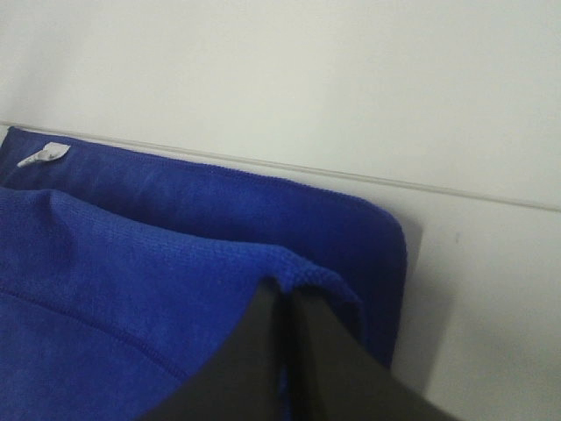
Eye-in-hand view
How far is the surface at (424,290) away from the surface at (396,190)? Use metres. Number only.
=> 0.042
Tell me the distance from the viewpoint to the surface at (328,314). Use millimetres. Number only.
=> 94
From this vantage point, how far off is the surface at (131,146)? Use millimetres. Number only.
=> 265
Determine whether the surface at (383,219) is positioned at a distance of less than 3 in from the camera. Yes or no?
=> No.
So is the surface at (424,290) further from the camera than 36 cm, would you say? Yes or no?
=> No.
